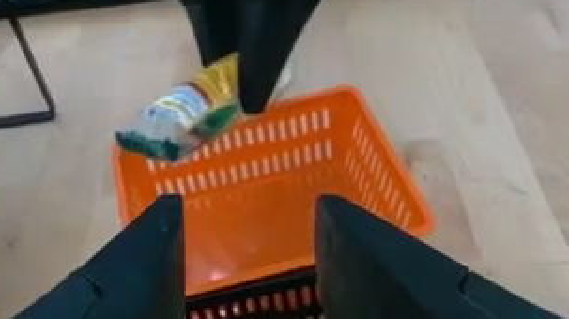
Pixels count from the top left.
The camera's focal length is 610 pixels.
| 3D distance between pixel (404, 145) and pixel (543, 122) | 0.09 m |
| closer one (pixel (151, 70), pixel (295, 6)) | pixel (295, 6) |
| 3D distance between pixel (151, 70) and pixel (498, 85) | 0.26 m |
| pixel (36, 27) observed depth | 0.55 m |
